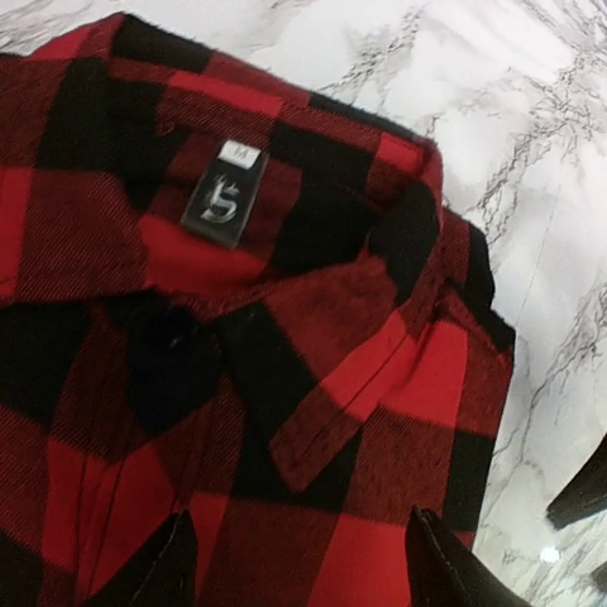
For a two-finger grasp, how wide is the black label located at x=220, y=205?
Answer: 1.7 cm
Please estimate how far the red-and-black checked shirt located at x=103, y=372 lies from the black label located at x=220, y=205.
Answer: 5.6 cm
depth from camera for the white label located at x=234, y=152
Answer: 12.1 cm
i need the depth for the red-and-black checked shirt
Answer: 10.6 cm
